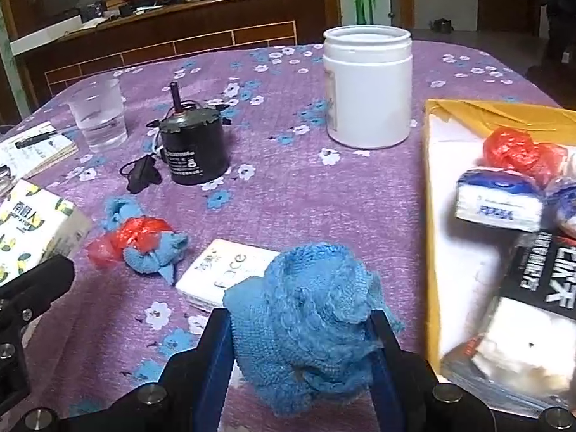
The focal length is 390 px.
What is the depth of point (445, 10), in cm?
388.2
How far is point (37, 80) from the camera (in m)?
1.238
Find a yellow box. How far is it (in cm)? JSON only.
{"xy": [434, 291], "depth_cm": 16.4}
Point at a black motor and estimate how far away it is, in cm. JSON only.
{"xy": [193, 148], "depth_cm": 32.3}
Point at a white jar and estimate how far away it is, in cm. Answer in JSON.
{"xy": [367, 88], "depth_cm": 32.5}
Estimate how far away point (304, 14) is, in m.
1.138
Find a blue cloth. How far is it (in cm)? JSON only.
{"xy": [310, 322], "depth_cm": 10.5}
